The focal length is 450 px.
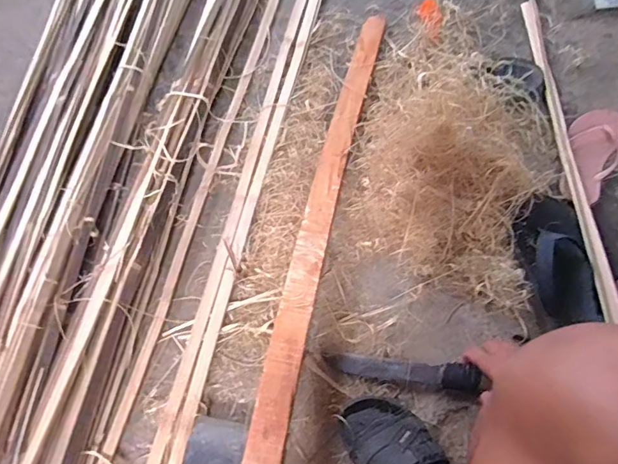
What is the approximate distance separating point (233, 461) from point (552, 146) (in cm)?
76.7

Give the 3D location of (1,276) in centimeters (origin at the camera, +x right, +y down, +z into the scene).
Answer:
(-50.2, 7.2, 74.7)

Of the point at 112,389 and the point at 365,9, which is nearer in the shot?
the point at 112,389

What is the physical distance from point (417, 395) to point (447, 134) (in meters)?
0.42

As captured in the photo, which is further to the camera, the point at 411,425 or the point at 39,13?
the point at 39,13

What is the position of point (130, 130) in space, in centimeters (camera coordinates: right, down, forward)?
(-35.5, -20.1, 91.5)

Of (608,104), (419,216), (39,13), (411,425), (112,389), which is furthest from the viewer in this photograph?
(39,13)

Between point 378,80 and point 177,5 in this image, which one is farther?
point 177,5

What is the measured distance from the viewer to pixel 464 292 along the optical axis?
0.74 metres

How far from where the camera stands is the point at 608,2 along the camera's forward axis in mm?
993

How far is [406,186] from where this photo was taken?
74.5cm

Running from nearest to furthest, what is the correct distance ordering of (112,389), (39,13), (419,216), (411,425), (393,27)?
(411,425) → (112,389) → (419,216) → (393,27) → (39,13)

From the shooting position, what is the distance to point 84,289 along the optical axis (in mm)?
744

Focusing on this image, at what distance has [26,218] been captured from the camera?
79.8 centimetres

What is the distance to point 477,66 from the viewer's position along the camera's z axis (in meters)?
0.89

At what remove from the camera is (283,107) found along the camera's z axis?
93.5cm

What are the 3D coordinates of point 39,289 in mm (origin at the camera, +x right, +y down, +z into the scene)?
(-416, 89, 706)

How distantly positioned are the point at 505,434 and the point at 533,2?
42.80 inches

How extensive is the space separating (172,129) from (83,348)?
16.70 inches

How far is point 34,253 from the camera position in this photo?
0.76 metres

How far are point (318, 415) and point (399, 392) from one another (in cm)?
12.7

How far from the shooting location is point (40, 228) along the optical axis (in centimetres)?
78.4

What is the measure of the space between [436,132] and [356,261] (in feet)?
0.83
